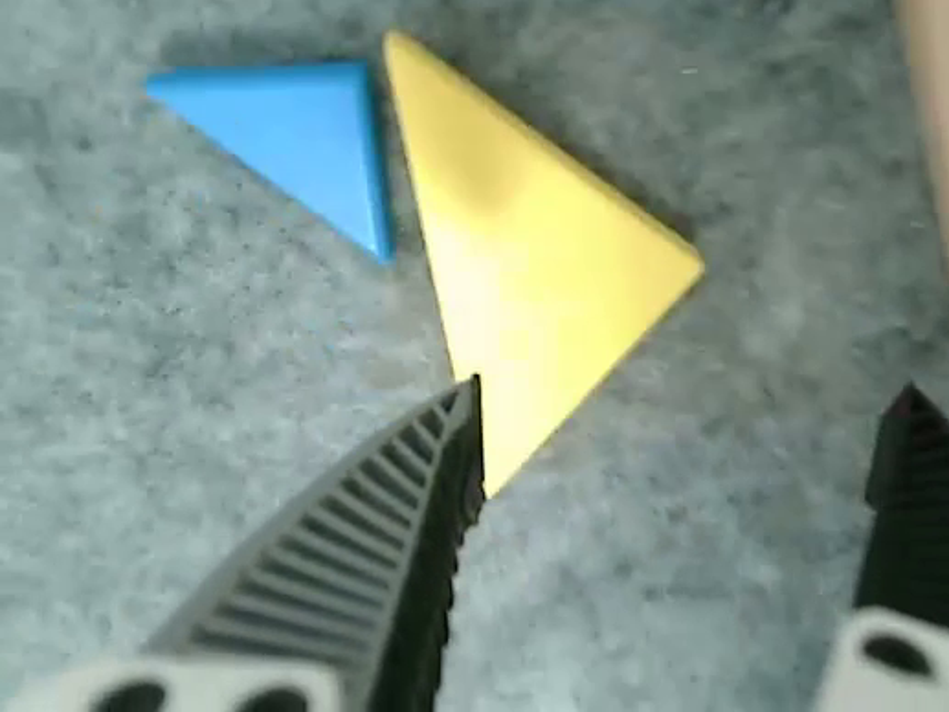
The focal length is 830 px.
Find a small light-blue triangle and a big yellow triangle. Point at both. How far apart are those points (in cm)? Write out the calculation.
Small light-blue triangle: at (292, 134), depth ≈ 13.8 cm
Big yellow triangle: at (524, 272), depth ≈ 15.0 cm
Gap across the image ≈ 4.4 cm
Depth gap = 15.0 − 13.8 = 1.2 cm
Total distance = √(gap across the image² + depth gap²) = √(4.4² + 1.2²) = 4.6 cm
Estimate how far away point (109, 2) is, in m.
0.13
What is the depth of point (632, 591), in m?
0.20
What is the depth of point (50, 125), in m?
0.14
